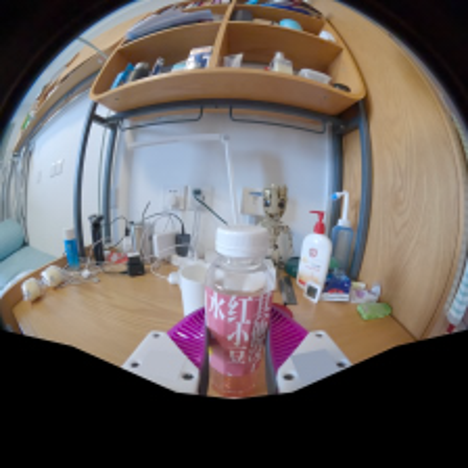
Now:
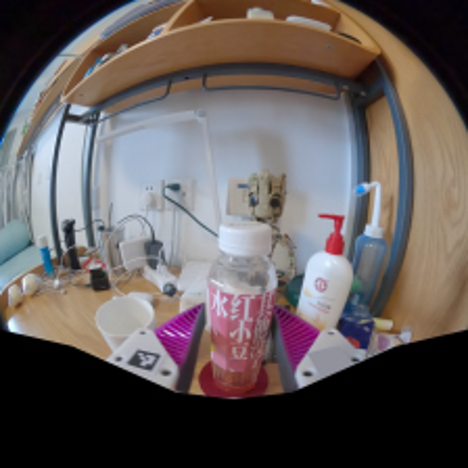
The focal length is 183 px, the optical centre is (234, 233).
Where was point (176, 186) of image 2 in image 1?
[197, 191]
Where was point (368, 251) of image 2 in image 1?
[342, 236]
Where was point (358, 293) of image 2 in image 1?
[336, 266]
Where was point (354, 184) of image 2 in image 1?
[330, 192]
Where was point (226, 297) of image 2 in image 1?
moved
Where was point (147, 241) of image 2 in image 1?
[177, 233]
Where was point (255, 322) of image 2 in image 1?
moved
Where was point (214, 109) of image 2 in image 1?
[229, 132]
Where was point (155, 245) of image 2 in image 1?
[185, 237]
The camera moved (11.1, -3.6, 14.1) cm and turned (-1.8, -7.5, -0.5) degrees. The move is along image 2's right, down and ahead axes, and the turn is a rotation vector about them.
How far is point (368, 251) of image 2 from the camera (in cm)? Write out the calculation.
Same point in image 1: (342, 236)
Lens distortion: too large to triangulate
Depth ≈ 25.0 cm
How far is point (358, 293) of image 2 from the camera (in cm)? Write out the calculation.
Same point in image 1: (336, 266)
Lens distortion: too large to triangulate
Depth ≈ 28.2 cm
